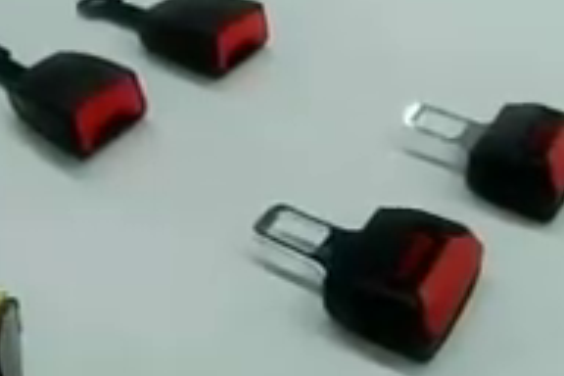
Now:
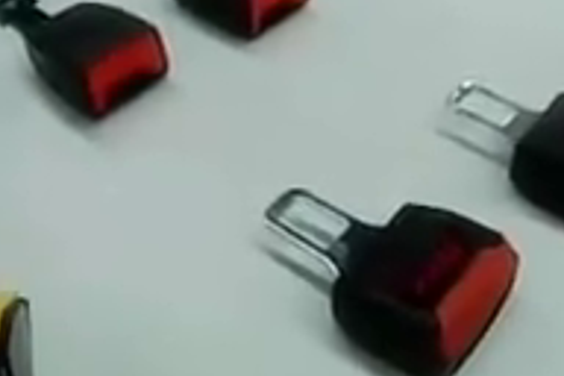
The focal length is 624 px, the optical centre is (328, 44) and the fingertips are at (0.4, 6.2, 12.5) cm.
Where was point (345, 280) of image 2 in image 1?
[332, 277]
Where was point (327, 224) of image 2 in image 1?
[310, 233]
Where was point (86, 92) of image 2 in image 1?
[74, 134]
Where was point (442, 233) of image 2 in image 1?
[414, 229]
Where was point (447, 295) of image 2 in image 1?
[426, 279]
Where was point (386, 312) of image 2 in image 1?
[373, 299]
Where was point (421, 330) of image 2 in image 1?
[406, 311]
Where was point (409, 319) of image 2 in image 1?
[395, 303]
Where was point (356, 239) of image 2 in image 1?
[338, 242]
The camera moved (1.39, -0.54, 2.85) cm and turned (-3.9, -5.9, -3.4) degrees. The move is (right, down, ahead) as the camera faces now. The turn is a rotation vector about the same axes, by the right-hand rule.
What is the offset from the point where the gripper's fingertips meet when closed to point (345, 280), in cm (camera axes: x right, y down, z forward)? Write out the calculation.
Match in image 1: (332, 277)
Lens distortion: noticeable, but triangulation still works here
Corrected for the turn = (332, 277) rotated by (3.9, 5.9, 3.4) degrees = (383, 232)
Parallax in y = 232 - 280 = -48 px
Pixels from centre = 232 - 44 = 188 px
Depth = (focal length * move down - pixels from centre * move ahead) / parallax = (624 * (-0.54) - 188 * 2.85) / (-48) = (-336.96 - 535.8) / (-48) = -872.76 / (-48) = 18.2 cm
Right of the camera ≈ 0.5 cm
Down from the camera ≈ 7.3 cm
From the fingertips = (right, down, depth) - fingertips = (0.5, 7.3, 18.2) - (0.4, 6.2, 12.5) = (0.1, 1.1, 5.7) cm
If I closed now, would that point be between the fingertips? no
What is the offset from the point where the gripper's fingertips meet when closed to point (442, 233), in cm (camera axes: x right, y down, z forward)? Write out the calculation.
Match in image 1: (414, 229)
Lens distortion: small
Corrected for the turn = (414, 229) rotated by (3.9, 5.9, 3.4) degrees = (468, 193)
Parallax in y = 193 - 233 = -40 px
Pixels from centre = 193 - 44 = 149 px
Depth = (focal length * move down - pixels from centre * move ahead) / parallax = (624 * (-0.54) - 149 * 2.85) / (-40) = (-336.96 - 424.65) / (-40) = -761.61 / (-40) = 19.0 cm
Right of the camera ≈ 3.6 cm
Down from the camera ≈ 6.1 cm
From the fingertips = (right, down, depth) - fingertips = (3.6, 6.1, 19.0) - (0.4, 6.2, 12.5) = (3.2, -0.1, 6.5) cm
If I closed now, would that point be between the fingertips? no
